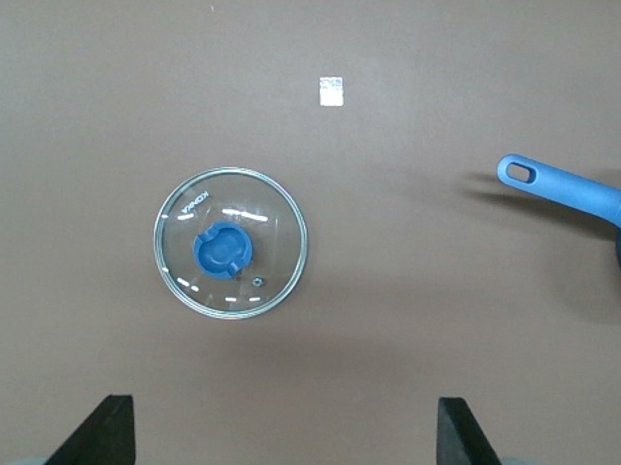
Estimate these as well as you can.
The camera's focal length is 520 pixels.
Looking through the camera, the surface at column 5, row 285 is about 0.601 m away.
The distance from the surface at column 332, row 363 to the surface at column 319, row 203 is 0.186 m.
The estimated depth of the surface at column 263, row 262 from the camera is 0.586 m.
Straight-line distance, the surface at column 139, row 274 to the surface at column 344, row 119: 0.291 m.
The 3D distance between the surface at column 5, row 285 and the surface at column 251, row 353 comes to 0.295 m.
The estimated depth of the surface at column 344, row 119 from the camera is 0.563 m.
